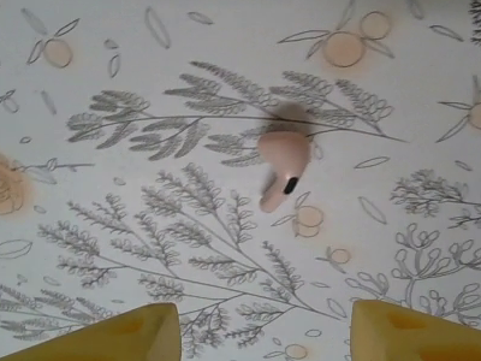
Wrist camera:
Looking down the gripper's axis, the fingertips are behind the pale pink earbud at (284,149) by 0.065 meters.
